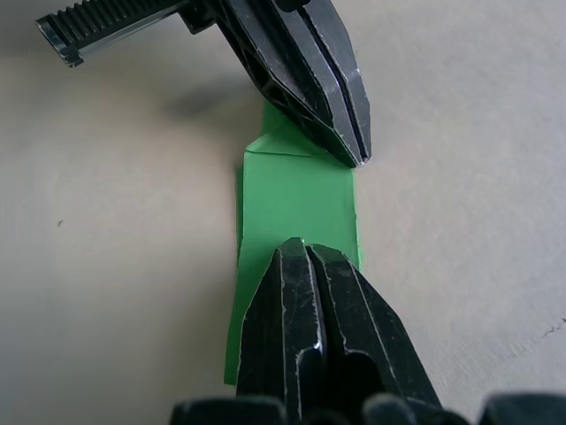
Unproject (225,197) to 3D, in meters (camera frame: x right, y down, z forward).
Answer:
(-0.020, -0.004, 0.118)

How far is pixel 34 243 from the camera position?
0.112m

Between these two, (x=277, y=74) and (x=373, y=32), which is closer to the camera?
(x=277, y=74)

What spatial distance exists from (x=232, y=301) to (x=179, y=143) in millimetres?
62

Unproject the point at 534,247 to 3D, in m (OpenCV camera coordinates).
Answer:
(0.075, 0.011, 0.102)

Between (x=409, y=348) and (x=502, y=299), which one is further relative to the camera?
(x=502, y=299)

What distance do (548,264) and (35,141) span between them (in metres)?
0.177

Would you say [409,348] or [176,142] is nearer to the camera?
[409,348]

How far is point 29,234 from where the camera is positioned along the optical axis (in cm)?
11.3

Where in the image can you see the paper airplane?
[297, 199]

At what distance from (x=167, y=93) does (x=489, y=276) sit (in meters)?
0.129

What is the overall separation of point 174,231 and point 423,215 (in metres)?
0.081

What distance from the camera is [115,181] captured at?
12.2 centimetres

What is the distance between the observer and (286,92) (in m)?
0.108

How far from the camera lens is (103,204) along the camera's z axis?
119 millimetres

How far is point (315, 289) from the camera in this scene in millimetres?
72

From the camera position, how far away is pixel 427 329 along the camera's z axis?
94 millimetres

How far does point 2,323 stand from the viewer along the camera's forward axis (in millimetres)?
102
